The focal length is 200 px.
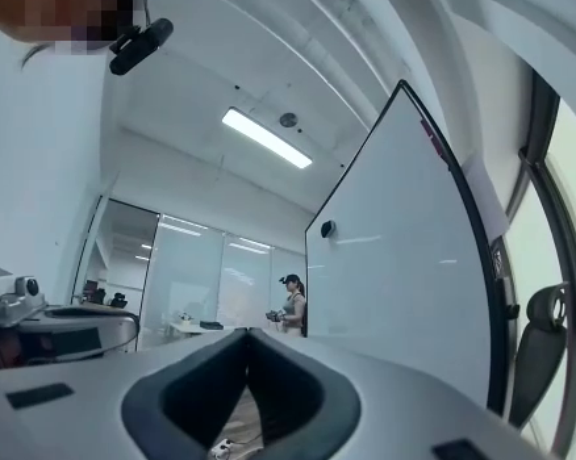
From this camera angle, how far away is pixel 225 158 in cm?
308.9

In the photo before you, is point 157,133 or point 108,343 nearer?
point 108,343

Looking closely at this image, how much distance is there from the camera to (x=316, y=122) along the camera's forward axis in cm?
254.6

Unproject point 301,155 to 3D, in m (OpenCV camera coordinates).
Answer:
(0.185, -0.900, 2.364)

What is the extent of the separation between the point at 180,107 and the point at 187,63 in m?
0.628

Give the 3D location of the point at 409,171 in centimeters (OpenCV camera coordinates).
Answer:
(34.5, -16.1, 52.6)

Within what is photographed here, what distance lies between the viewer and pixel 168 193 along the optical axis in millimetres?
2726

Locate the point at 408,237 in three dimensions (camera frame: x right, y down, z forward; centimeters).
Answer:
(33.5, 1.9, 53.1)

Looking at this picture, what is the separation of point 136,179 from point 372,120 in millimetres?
3087

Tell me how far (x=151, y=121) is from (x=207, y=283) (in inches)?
103.48

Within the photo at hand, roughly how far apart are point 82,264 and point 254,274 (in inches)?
108.41

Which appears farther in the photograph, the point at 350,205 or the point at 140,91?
the point at 140,91

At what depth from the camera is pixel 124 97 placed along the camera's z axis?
1741 mm

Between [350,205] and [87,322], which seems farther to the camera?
[350,205]

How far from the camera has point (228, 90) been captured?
200.1 centimetres

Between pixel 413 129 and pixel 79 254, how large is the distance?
3.242 meters

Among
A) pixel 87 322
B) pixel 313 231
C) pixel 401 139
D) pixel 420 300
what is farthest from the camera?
pixel 313 231

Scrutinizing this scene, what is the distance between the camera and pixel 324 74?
0.746 meters

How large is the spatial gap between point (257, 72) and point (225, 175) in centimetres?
193.8

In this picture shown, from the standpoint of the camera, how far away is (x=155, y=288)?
2.390m

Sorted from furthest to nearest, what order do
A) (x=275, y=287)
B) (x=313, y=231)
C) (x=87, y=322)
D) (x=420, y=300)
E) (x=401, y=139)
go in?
1. (x=275, y=287)
2. (x=313, y=231)
3. (x=401, y=139)
4. (x=420, y=300)
5. (x=87, y=322)

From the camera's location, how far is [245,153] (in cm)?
302.2

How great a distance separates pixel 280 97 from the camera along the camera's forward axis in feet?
7.119
